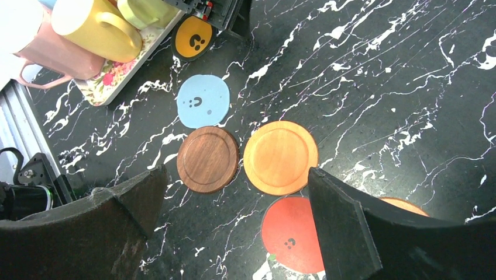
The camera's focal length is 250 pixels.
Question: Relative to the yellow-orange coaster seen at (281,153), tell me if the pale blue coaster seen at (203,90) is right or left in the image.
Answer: left

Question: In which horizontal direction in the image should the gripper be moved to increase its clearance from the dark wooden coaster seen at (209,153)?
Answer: right

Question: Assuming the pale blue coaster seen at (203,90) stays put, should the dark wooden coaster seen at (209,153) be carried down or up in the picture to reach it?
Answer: up

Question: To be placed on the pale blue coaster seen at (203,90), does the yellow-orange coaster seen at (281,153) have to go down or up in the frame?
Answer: up

